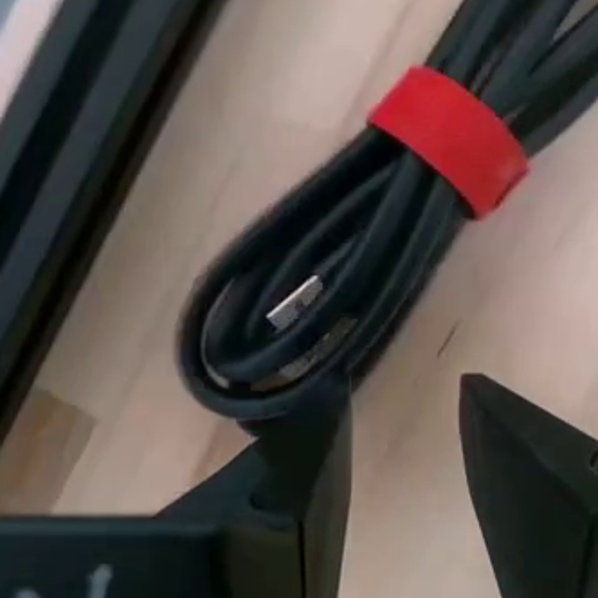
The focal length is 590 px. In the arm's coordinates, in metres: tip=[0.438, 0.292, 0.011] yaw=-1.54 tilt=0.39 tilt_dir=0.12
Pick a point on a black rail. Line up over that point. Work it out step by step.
Black rail: pixel (45, 208)
Going straight down, the gripper lands at: (408, 398)
Offset right in the image ≈ -0.063 m
Offset up in the image ≈ 0.035 m
Image right, in the arm's axes = (cos(yaw), sin(yaw)) = (cos(-1.54), sin(-1.54)) = (0.031, -1.000)
Image up, in the arm's axes = (-sin(yaw), cos(yaw)) = (1.000, 0.031)
Move = offset right × image right + offset up × image up = -0.063 × (0.031, -1.000) + 0.035 × (1.000, 0.031) = (0.033, 0.064) m
New position = tip + move = (0.438, 0.292) + (0.033, 0.064) = (0.471, 0.356) m
Length of the move = √(0.033² + 0.064²) = 0.072 m
Lined up before the move (within 0.02 m)? 0.072 ≥ 0.02, so no
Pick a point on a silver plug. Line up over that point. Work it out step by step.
Silver plug: pixel (298, 305)
Going straight down, the gripper lands at: (408, 398)
Offset right in the image ≈ -0.020 m
Offset up in the image ≈ 0.019 m
Image right, in the arm's axes = (cos(yaw), sin(yaw)) = (cos(-1.54), sin(-1.54)) = (0.031, -1.000)
Image up, in the arm's axes = (-sin(yaw), cos(yaw)) = (1.000, 0.031)
Move = offset right × image right + offset up × image up = -0.020 × (0.031, -1.000) + 0.019 × (1.000, 0.031) = (0.018, 0.021) m
New position = tip + move = (0.438, 0.292) + (0.018, 0.021) = (0.456, 0.313) m
Length of the move = √(0.018² + 0.021²) = 0.028 m
Lined up before the move (within 0.02 m)? 0.028 ≥ 0.02, so no
